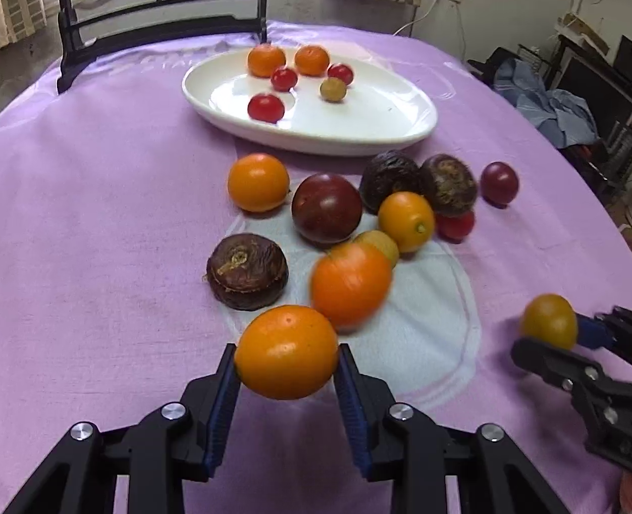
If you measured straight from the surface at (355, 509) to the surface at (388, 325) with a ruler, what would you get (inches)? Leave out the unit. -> 3.8
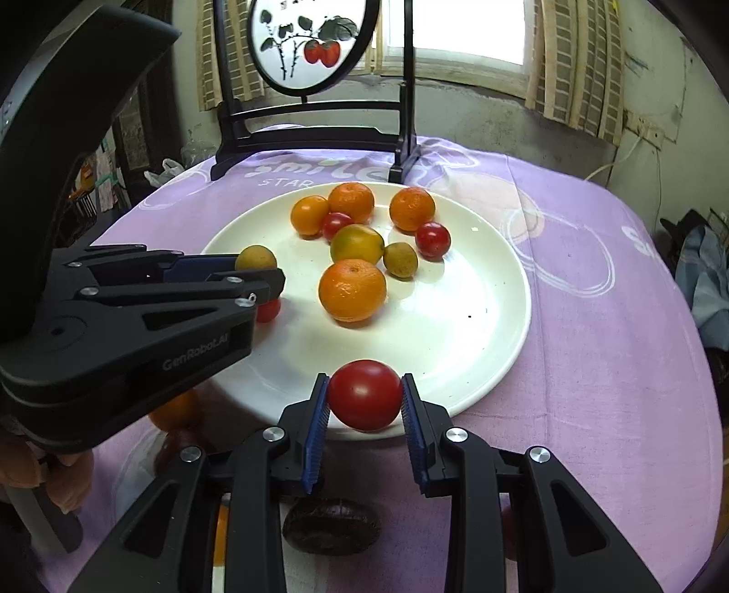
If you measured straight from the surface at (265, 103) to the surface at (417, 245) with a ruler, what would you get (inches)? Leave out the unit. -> 47.0
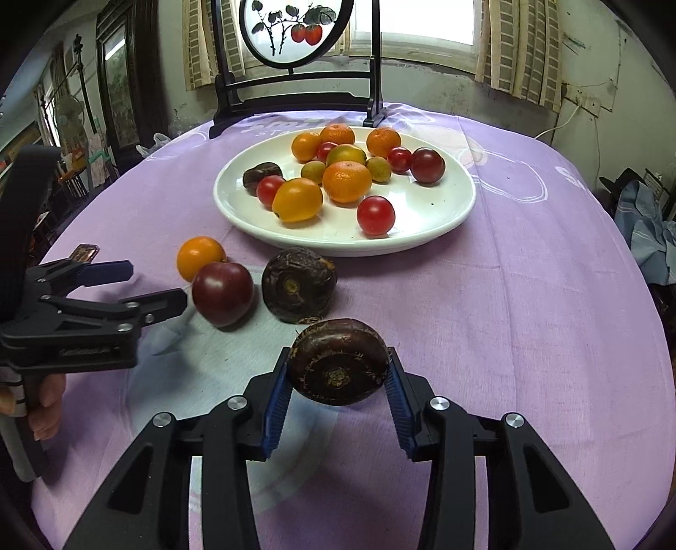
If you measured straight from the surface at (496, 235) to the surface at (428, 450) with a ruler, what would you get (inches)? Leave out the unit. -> 8.4
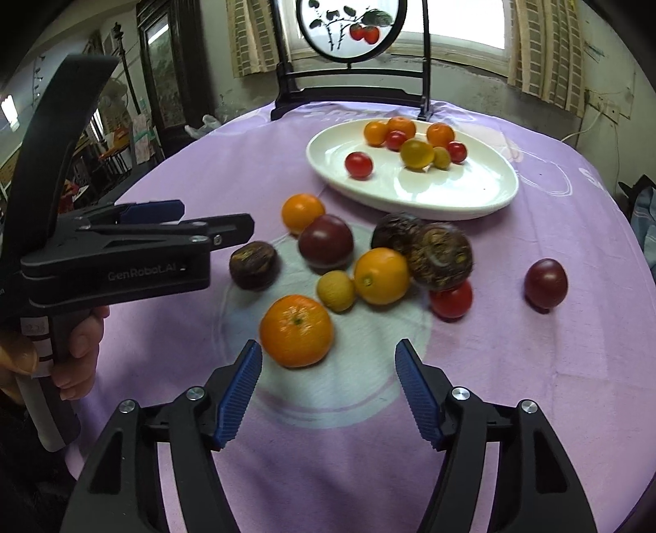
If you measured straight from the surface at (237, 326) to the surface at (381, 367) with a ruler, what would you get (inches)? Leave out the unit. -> 4.1
